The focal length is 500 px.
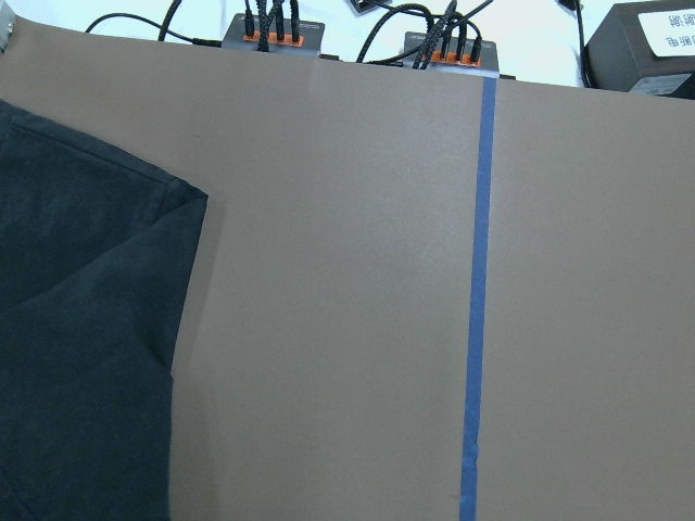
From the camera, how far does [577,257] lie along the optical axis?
0.356 m

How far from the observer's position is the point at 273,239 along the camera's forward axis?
0.353 metres

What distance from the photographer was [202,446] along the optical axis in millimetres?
312

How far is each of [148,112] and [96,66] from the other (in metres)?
0.059

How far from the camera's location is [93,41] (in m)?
0.393

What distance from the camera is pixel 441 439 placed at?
1.040 feet

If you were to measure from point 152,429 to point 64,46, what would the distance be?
30.1 centimetres

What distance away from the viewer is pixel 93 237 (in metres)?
0.347

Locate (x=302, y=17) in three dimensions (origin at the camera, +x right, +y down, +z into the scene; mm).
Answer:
(-49, -253, 527)

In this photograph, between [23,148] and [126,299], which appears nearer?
[126,299]

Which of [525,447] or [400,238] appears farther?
[400,238]

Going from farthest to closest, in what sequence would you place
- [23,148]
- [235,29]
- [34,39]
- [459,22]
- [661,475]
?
[235,29] > [459,22] > [34,39] > [23,148] > [661,475]

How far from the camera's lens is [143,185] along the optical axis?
355 mm

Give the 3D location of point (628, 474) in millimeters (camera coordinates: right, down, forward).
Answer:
(175, 136, 314)

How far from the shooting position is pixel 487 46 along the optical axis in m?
0.500

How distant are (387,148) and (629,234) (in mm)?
186

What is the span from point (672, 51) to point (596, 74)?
7.0 centimetres

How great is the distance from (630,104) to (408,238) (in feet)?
0.694

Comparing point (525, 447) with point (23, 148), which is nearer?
point (525, 447)

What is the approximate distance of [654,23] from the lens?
45.4 cm

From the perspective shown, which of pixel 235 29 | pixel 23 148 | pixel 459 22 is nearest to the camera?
pixel 23 148

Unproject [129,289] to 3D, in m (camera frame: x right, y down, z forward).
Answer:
(-0.146, 0.020, 0.335)

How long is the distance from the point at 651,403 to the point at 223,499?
0.917 feet
